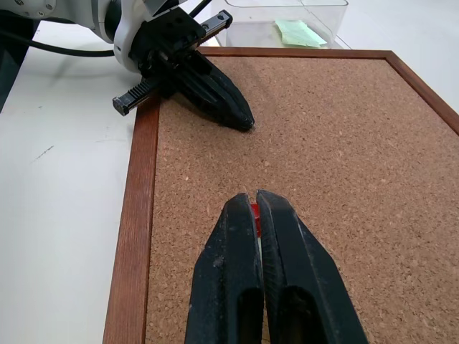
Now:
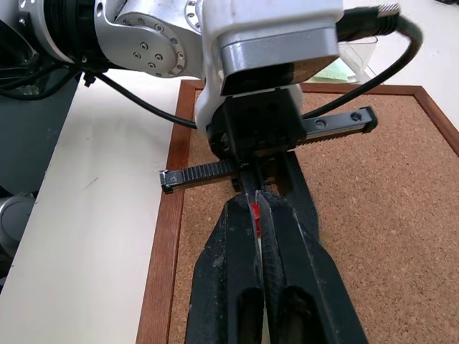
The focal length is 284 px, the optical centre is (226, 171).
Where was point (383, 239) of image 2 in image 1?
[374, 188]
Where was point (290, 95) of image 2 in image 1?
moved
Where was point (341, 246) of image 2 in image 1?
[333, 197]
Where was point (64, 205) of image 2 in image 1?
[13, 176]
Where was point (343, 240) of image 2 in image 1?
[334, 191]
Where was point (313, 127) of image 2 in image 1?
moved
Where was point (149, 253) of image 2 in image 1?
[119, 220]
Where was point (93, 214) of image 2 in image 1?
[49, 184]
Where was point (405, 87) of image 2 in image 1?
[376, 51]
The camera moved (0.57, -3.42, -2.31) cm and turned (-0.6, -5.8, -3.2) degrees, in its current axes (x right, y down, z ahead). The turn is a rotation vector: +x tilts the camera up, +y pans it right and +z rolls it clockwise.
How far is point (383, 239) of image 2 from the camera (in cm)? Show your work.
In image 1: (374, 188)
Lens distortion: small
Corrected for the turn = (374, 188) rotated by (0.6, 5.8, 3.2) degrees = (411, 196)
Shift in y = 196 − 239 = -43 px
Pixels from centre = 196 − 171 = 25 px
Depth = (focal length × move down − pixels from centre × move ahead) / shift = (284 × (-3.42) − 25 × (-2.31)) / (-43) = (-971.28 − (-57.75)) / (-43) = -913.53 / (-43) = 21.2 cm
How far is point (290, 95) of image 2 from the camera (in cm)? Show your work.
In image 1: it moved, so can't triangulate
Depth by eye ≈ 14.0 cm
